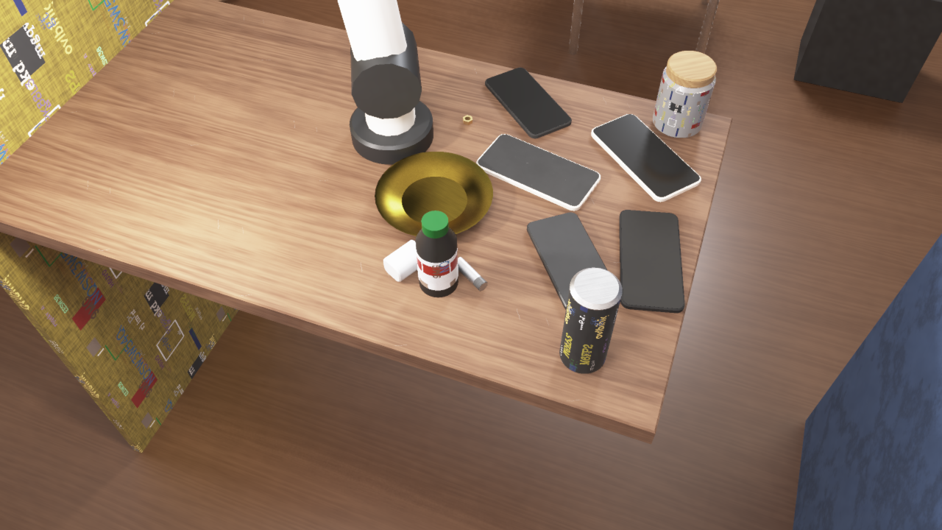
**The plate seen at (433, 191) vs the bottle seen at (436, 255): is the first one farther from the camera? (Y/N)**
Y

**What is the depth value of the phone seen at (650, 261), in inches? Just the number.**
37.9

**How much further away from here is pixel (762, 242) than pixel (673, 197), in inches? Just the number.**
36.4

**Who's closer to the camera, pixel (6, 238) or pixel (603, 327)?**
pixel (603, 327)

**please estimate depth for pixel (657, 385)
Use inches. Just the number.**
34.0

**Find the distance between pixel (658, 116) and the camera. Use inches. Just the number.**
43.4

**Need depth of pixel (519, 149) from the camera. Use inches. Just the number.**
42.8

